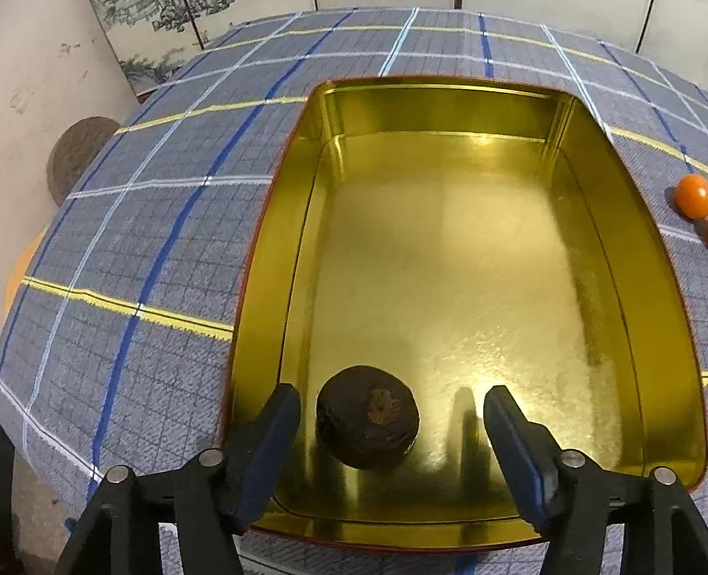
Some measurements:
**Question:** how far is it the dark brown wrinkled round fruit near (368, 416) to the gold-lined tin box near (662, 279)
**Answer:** 5.5 inches

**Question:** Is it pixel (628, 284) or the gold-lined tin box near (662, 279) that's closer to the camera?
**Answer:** the gold-lined tin box near (662, 279)

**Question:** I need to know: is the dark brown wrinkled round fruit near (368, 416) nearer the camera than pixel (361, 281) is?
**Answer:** yes

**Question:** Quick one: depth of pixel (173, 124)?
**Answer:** 11.9 inches

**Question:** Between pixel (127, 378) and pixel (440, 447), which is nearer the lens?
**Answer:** pixel (440, 447)

